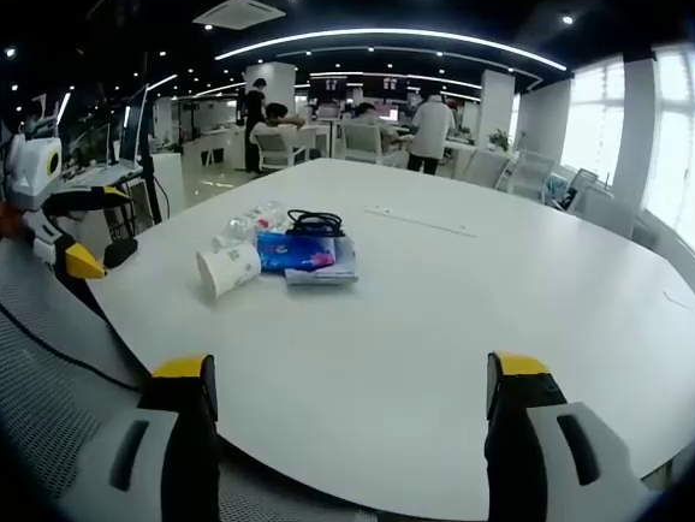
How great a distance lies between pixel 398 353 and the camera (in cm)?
27.6

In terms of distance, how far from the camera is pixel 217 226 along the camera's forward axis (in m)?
0.52

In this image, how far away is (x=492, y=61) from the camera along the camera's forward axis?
3279 millimetres

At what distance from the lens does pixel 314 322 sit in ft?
1.02

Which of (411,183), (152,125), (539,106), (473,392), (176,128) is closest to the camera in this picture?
(473,392)

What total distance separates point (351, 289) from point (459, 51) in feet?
18.32

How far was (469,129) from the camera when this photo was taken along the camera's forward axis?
483.9 centimetres

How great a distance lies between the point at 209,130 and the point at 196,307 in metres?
6.18

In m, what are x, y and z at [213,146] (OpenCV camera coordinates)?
(-2.855, -2.396, 4.438)

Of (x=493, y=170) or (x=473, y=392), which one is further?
(x=493, y=170)

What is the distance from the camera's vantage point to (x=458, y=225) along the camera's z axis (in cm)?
60.2

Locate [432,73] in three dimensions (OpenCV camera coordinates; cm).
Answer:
(207.0, -452.0, 468.5)

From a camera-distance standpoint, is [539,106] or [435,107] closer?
[435,107]

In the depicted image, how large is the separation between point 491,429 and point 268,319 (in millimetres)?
286

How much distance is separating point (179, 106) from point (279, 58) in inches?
107.35

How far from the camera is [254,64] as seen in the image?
4479mm

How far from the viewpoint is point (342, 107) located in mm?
3200

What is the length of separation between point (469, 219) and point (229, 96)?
6563 millimetres

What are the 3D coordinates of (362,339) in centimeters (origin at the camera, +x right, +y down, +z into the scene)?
(1.8, 9.4, 29.2)

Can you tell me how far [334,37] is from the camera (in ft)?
12.00

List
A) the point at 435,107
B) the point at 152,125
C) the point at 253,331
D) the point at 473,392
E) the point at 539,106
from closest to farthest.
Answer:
the point at 473,392 → the point at 253,331 → the point at 435,107 → the point at 539,106 → the point at 152,125

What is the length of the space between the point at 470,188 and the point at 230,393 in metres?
1.07
